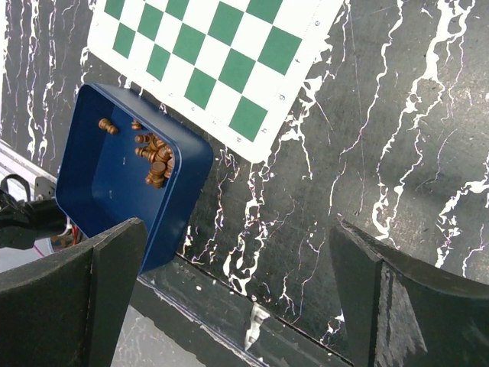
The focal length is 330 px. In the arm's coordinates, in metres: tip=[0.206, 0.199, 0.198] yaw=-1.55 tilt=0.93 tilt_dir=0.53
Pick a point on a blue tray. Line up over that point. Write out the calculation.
Blue tray: pixel (104, 193)
Spot straight below the gripper: (351, 190)
Offset right in the picture ~ -0.363 m
Offset up in the picture ~ -0.023 m
Picture right, in the arm's axes = (cos(yaw), sin(yaw)) = (cos(-1.55), sin(-1.55)) = (0.021, -1.000)
Picture up, in the arm's axes = (-sin(yaw), cos(yaw)) = (1.000, 0.021)
Move = offset right * picture right + offset up * picture up = -0.363 * (0.021, -1.000) + (-0.023) * (1.000, 0.021) = (-0.031, 0.363) m
New position = tip + move = (0.206, 0.199) + (-0.031, 0.363) = (0.175, 0.562) m
Distance to move = sqrt((-0.031)**2 + 0.363**2) = 0.364 m
Lined up already (within 0.02 m)? 0.364 >= 0.02, so no
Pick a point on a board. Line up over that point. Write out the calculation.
Board: pixel (218, 55)
Spot straight below the gripper: (351, 190)
Offset right in the picture ~ -0.144 m
Offset up in the picture ~ 0.141 m
Picture right, in the arm's axes = (cos(yaw), sin(yaw)) = (cos(-1.55), sin(-1.55)) = (0.021, -1.000)
Picture up, in the arm's axes = (-sin(yaw), cos(yaw)) = (1.000, 0.021)
Move = offset right * picture right + offset up * picture up = -0.144 * (0.021, -1.000) + 0.141 * (1.000, 0.021) = (0.138, 0.147) m
New position = tip + move = (0.206, 0.199) + (0.138, 0.147) = (0.344, 0.346) m
Distance to move = sqrt(0.138**2 + 0.147**2) = 0.202 m
Lined up already (within 0.02 m)? 0.202 >= 0.02, so no
